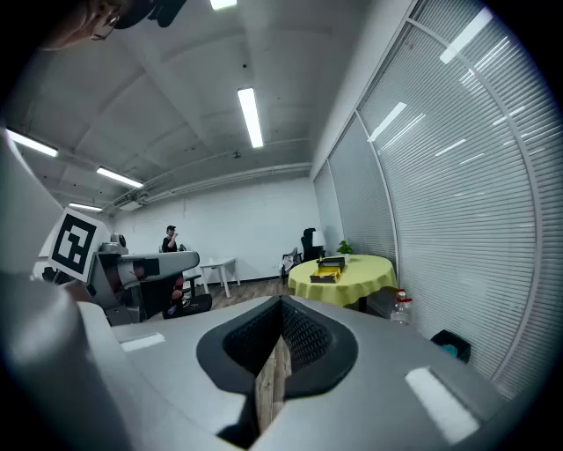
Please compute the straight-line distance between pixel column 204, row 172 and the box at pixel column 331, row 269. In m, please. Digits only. 4.28
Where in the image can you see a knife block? no knife block visible
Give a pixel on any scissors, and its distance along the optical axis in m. not visible
